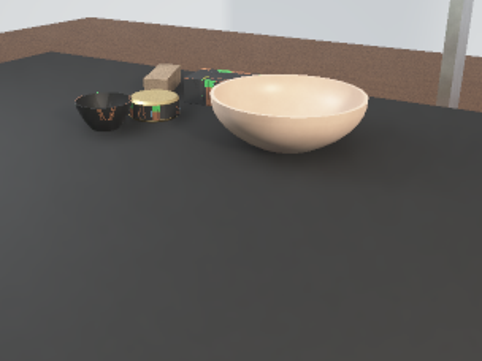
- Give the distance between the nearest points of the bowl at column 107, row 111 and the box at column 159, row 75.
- around 13.1 centimetres
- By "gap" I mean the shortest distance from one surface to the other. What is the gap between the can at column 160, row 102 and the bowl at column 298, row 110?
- around 9.7 centimetres
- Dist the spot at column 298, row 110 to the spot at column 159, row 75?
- around 30.7 centimetres
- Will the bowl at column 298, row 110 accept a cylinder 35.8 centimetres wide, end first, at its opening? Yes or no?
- no
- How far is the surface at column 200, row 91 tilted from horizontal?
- around 90°
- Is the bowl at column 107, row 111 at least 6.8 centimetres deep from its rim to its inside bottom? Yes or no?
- no
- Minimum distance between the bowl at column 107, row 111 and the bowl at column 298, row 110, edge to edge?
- around 13.5 centimetres
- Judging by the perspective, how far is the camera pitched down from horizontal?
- around 25°
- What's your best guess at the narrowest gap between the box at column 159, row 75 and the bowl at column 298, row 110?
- around 19.3 centimetres
